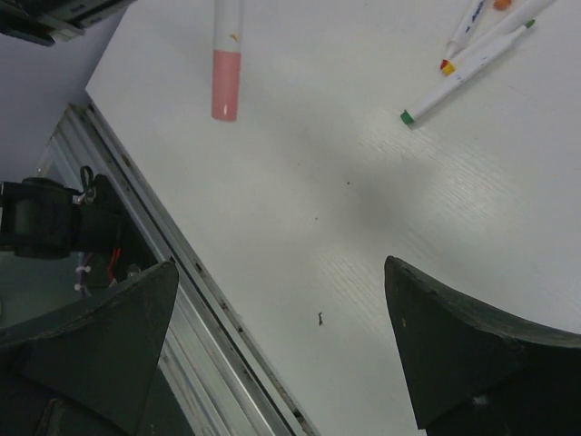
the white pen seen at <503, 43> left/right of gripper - Right
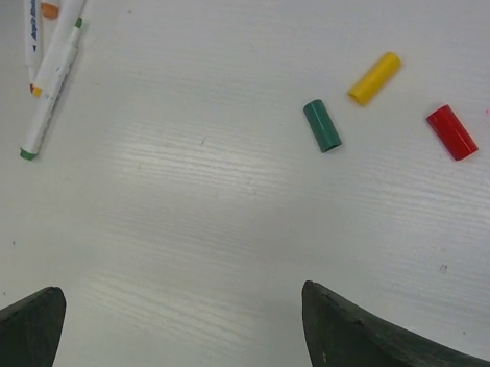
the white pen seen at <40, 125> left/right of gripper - Left
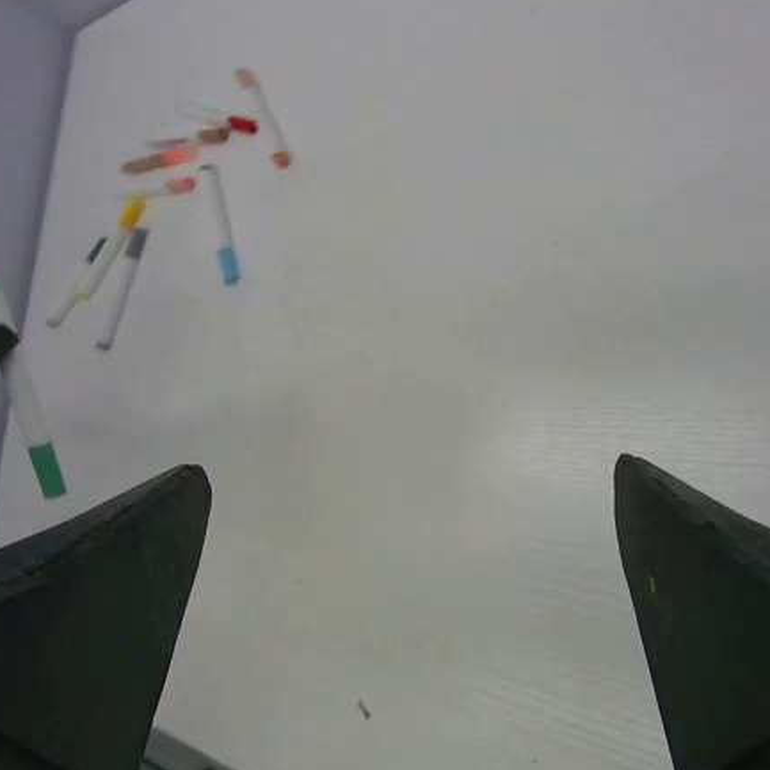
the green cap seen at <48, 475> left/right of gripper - Left
